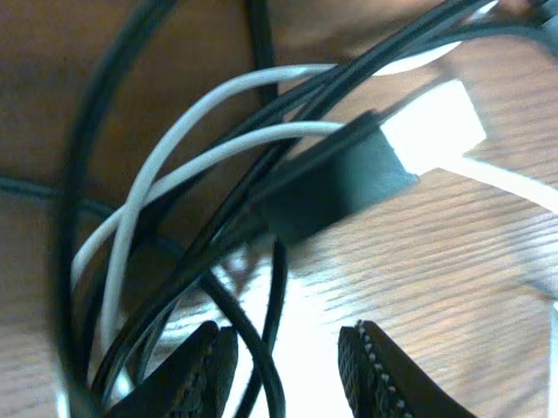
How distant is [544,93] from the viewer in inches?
4.85

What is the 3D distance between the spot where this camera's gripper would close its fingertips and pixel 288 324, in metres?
0.02

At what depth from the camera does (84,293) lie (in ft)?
0.31

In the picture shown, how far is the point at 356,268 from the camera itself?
0.12 m

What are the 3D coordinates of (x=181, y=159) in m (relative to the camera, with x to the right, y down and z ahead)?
(-0.024, -0.012, 0.094)

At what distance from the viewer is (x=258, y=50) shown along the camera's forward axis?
0.09m

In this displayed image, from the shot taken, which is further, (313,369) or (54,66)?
(313,369)

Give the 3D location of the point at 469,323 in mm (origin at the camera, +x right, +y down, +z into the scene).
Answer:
(74, 44, 143)

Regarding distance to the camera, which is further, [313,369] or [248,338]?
[313,369]

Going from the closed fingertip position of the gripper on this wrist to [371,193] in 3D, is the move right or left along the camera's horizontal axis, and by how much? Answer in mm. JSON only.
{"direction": "right", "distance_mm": 20}

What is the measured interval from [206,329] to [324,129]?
56 millimetres

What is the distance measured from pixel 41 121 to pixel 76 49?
0.056 feet

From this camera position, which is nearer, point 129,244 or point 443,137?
point 129,244

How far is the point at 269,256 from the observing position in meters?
0.11

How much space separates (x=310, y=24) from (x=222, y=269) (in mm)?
68

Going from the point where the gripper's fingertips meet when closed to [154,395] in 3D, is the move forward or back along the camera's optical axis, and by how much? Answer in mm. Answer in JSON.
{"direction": "back", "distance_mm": 36}

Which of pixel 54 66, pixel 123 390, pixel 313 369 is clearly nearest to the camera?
pixel 54 66

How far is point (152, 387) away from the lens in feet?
0.20

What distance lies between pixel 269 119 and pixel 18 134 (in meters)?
0.06

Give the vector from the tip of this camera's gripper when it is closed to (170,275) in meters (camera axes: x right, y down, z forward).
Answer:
(-0.029, -0.017, 0.001)

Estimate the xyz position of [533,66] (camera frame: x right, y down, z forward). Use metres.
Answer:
(0.082, -0.046, 0.119)

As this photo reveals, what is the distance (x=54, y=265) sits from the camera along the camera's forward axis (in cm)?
9.1

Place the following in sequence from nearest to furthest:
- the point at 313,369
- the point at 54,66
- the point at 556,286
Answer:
1. the point at 54,66
2. the point at 313,369
3. the point at 556,286

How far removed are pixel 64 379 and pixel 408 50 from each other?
0.13 metres

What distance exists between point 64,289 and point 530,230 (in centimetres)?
15.5

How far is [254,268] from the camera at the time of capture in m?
0.11

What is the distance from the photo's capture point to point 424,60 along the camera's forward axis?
0.348ft
